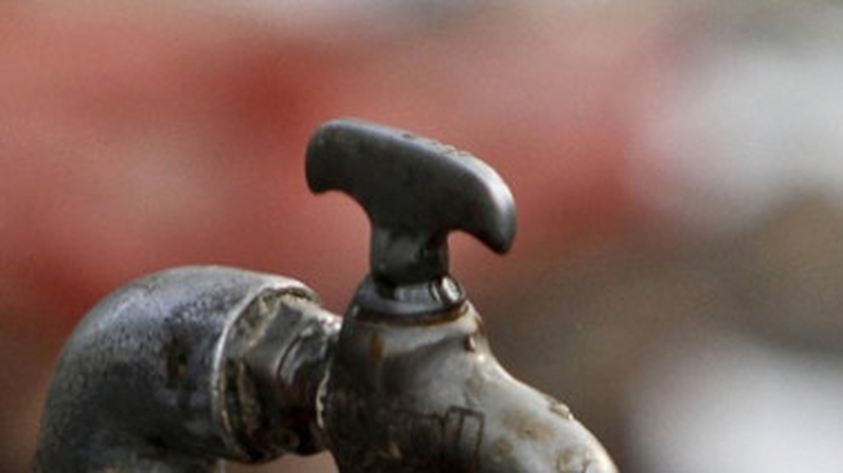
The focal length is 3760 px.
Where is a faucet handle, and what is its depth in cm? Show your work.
Position in the image: (411, 199)
Opposite edges: (315, 132), (500, 253)
Span in pixels = √((500 - 315)² + (253 - 132)²) = 221 px
Actual span ≈ 3.1 cm
Distance = focal length · actual span / span in pixels = 3760 · 3.1 / 221 = 52.7 cm
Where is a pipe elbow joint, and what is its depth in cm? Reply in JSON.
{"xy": [170, 404], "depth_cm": 55.6}
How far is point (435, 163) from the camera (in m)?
0.520
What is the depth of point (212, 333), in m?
0.554
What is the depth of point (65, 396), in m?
0.565
